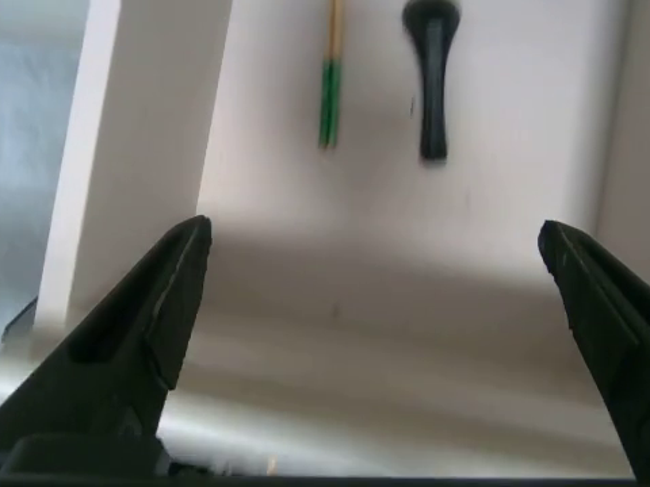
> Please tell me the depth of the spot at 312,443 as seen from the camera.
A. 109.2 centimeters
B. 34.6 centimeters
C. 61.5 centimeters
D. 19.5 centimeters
D
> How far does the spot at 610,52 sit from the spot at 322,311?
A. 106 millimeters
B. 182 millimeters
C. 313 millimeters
C
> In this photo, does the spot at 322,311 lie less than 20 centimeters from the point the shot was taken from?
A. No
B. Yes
A
